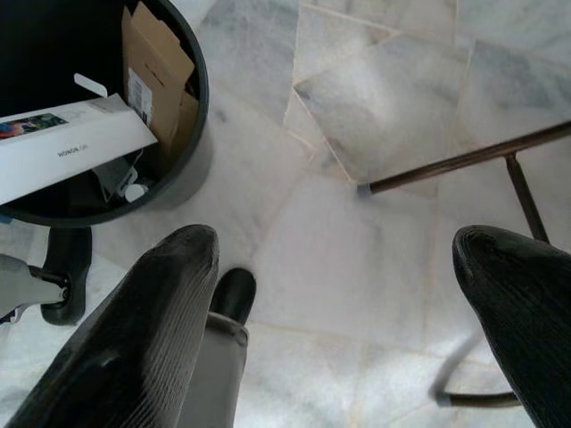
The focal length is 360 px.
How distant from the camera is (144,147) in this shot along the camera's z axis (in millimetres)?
562

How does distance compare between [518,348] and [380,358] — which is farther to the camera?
[380,358]

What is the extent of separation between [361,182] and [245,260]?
0.868 ft

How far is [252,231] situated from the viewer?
66.9cm

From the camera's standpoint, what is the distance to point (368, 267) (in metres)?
0.687

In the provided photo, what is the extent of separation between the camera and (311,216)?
68.1 cm

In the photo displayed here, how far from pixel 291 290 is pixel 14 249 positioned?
0.495 metres

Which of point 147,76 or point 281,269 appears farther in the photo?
point 281,269

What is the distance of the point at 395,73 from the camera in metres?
0.710

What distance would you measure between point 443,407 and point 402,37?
0.728 metres

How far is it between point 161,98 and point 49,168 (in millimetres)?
159

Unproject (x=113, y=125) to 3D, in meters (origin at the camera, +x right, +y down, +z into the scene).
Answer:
(-0.237, -0.119, 0.506)

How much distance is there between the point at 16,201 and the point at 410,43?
2.329 feet

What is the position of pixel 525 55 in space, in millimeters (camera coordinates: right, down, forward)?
(492, -316, 735)

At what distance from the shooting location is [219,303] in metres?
0.624

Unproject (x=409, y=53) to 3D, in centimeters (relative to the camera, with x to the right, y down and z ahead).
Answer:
(24.8, -31.2, 71.4)

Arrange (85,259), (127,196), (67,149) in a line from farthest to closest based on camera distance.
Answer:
(85,259)
(127,196)
(67,149)

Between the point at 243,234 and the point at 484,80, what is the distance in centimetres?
57.2

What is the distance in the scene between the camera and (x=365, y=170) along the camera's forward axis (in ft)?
2.283

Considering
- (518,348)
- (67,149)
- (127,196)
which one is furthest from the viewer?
(127,196)

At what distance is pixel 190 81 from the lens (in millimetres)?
445

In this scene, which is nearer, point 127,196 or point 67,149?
point 67,149

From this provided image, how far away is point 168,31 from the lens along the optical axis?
0.430 m
